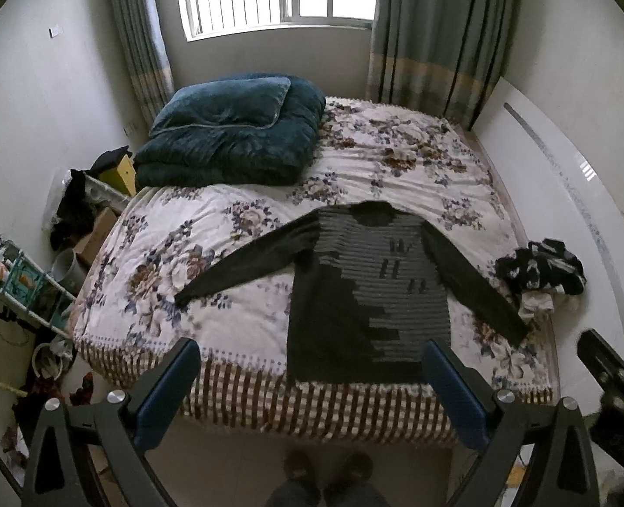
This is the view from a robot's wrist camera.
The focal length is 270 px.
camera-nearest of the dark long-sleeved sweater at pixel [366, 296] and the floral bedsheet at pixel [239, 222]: The dark long-sleeved sweater
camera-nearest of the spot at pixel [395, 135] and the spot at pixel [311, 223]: The spot at pixel [311, 223]
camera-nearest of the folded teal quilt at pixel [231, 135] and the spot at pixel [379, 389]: The spot at pixel [379, 389]
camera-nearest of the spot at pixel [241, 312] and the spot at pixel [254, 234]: The spot at pixel [241, 312]
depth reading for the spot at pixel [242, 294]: 89 centimeters
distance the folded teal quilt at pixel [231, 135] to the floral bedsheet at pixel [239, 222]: 44 centimeters
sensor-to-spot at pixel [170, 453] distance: 96 centimeters
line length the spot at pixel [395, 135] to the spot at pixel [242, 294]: 117 centimeters
